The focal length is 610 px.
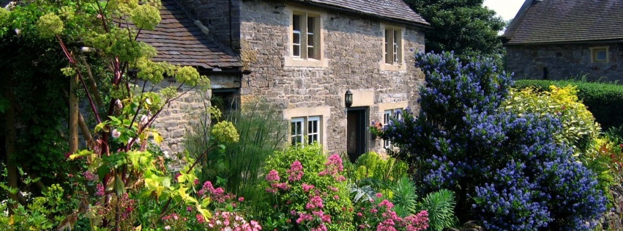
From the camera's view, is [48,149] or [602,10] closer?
[48,149]

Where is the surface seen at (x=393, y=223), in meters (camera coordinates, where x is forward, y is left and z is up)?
(6.73, -0.91, -1.19)

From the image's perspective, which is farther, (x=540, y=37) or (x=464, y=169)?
(x=540, y=37)

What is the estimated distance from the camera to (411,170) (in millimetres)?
9328

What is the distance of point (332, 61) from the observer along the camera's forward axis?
14.2 m

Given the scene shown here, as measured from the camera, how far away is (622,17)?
24156mm

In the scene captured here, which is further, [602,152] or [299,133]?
[299,133]

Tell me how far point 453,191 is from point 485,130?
98cm

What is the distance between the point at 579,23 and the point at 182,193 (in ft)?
78.4

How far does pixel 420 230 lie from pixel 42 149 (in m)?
4.64

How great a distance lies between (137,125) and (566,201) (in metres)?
5.82

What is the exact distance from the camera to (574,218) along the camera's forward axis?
27.3 feet

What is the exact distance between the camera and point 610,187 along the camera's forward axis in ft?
35.3

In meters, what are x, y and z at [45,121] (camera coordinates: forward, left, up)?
(7.52, 3.28, -0.07)

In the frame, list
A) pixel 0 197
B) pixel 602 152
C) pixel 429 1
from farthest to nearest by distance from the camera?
1. pixel 429 1
2. pixel 602 152
3. pixel 0 197

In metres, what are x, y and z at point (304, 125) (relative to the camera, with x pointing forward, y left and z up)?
(13.55, 0.16, -0.23)

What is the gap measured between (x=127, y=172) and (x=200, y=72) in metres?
5.13

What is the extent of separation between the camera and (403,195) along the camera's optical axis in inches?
302

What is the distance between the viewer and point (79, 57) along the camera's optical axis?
6539mm

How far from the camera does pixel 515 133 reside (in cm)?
854

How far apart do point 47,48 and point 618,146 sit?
10.6 metres

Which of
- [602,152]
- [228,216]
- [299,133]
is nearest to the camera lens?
[228,216]

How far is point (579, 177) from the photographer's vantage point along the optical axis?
27.5ft
